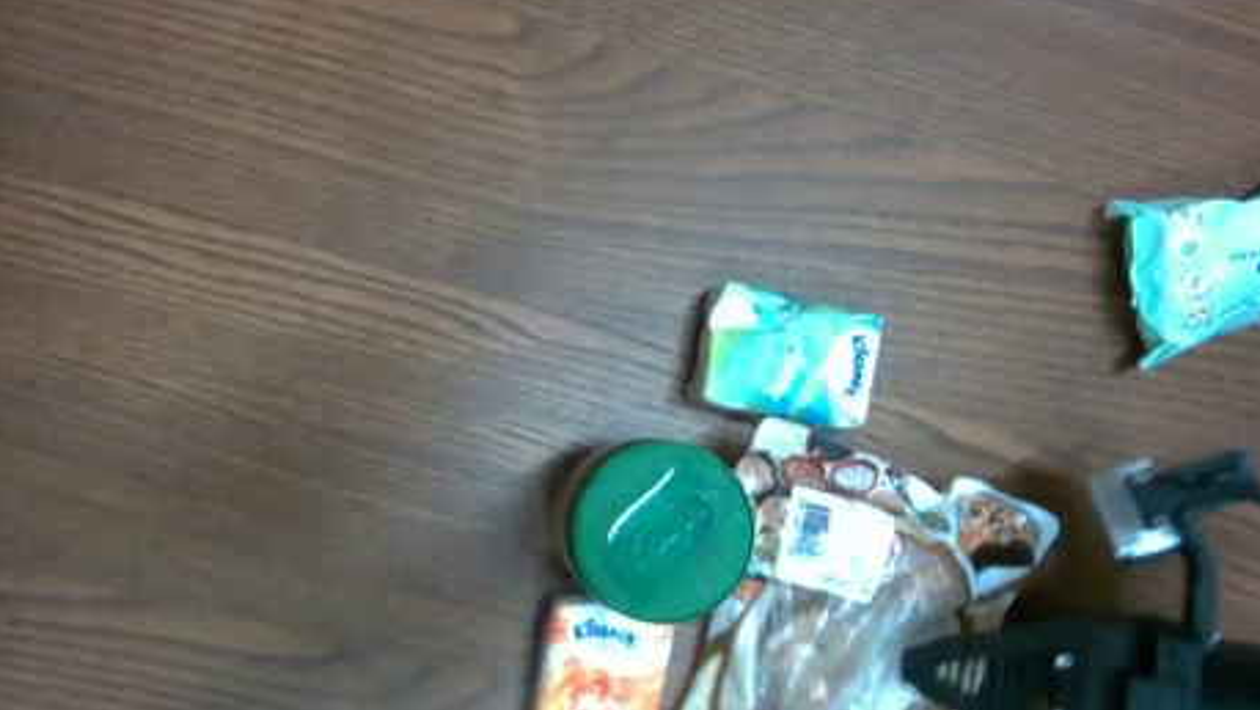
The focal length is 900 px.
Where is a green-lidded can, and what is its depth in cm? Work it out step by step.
Position in the image: (653, 504)
Endpoints: (562, 531), (752, 531)
Size in pixels = 752 - 562 = 190 px
True size ~ 6.7 cm
Depth = focal length * true size / size in pixels = 900 * 6.7 / 190 = 31.7 cm
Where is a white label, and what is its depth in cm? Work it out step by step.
Position in the image: (834, 551)
Endpoints: (824, 589), (848, 501)
Size in pixels = sqrt((848 - 824)**2 + (589 - 501)**2) = 91 px
True size ~ 3.9 cm
Depth = focal length * true size / size in pixels = 900 * 3.9 / 91 = 38.6 cm
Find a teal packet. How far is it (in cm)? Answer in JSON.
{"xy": [1239, 262], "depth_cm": 39.0}
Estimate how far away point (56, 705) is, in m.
0.37
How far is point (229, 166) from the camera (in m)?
0.38
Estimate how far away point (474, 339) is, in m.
0.39
